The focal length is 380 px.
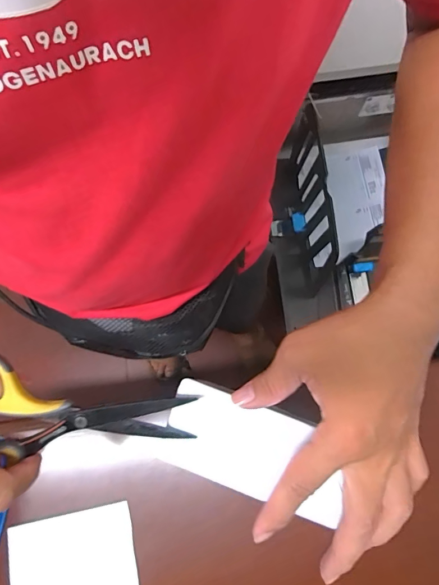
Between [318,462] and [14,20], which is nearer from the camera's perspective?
[14,20]

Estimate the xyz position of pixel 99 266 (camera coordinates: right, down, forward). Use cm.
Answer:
(-8.7, -1.8, 27.1)

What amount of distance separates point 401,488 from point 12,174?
0.289 metres

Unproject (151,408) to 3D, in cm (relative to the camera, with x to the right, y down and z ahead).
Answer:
(-4.5, 7.8, 25.1)

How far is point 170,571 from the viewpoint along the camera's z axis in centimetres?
44.9

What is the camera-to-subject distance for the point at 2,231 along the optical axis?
23.4cm

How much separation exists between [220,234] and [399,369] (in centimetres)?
16.3

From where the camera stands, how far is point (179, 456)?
258 mm

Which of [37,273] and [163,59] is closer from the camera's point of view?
[163,59]

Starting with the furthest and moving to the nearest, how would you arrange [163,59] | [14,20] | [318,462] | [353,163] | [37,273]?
[353,163], [37,273], [318,462], [163,59], [14,20]

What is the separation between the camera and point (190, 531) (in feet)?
1.546

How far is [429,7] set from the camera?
0.770 ft

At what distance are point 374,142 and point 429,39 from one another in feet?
2.493

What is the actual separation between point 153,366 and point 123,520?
0.777m

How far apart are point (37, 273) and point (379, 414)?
0.245 metres

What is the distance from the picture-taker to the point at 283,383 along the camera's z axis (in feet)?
0.816

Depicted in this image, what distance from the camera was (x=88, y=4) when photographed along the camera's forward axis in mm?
138

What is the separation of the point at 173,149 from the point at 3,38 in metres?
0.084

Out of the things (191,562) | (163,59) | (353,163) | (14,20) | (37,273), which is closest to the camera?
(14,20)

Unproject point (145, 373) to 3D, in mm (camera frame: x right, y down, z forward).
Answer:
(-239, 262, 1218)

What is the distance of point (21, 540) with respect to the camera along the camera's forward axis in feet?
1.396

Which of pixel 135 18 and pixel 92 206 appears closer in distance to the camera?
pixel 135 18

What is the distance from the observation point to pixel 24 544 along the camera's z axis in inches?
16.75
